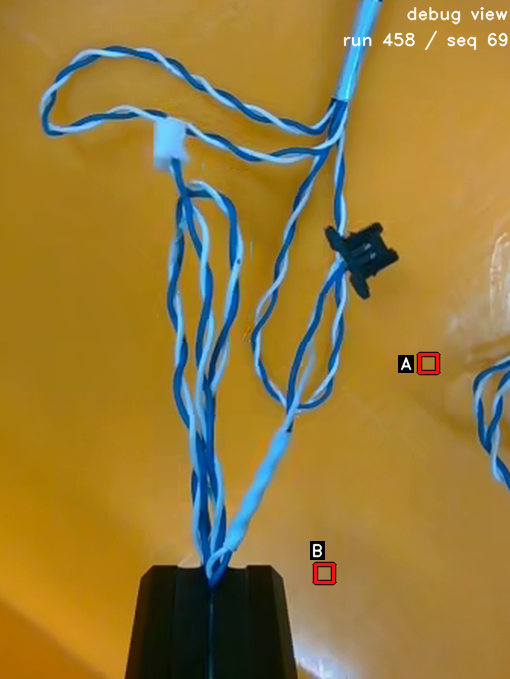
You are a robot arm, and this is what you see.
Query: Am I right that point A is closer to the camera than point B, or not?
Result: Yes
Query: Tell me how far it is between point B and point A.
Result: 6.6 cm
